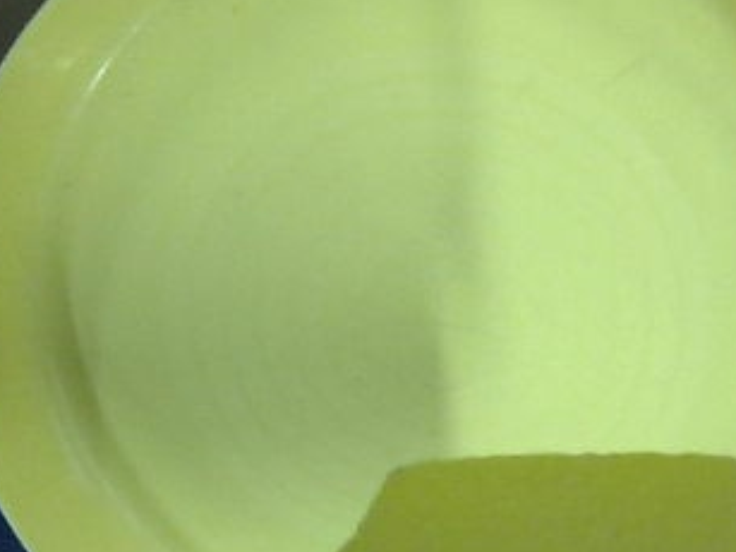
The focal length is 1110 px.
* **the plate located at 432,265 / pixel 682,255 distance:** 0.054 meters
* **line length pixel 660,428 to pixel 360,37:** 0.108 meters
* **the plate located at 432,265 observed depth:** 0.239 meters
